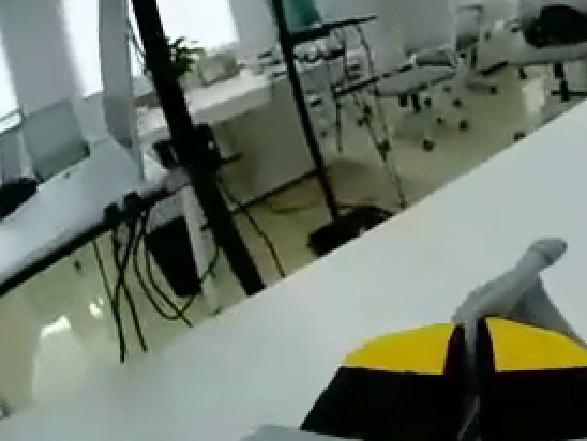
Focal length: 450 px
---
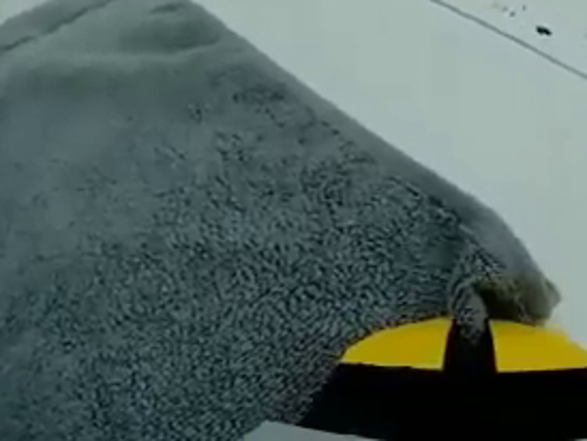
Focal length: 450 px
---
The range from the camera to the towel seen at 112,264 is 14 centimetres.
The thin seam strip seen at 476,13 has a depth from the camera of 24 centimetres.
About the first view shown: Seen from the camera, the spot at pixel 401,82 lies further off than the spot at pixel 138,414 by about 237 centimetres.
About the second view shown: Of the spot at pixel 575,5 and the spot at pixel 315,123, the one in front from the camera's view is the spot at pixel 315,123.
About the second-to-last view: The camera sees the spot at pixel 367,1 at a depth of 434 centimetres.
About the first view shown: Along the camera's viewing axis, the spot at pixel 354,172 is 288 centimetres out.
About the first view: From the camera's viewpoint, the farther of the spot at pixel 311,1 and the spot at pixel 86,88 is the spot at pixel 86,88.
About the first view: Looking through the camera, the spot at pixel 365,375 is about 9 centimetres away.
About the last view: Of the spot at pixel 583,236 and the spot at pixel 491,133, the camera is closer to the spot at pixel 583,236.
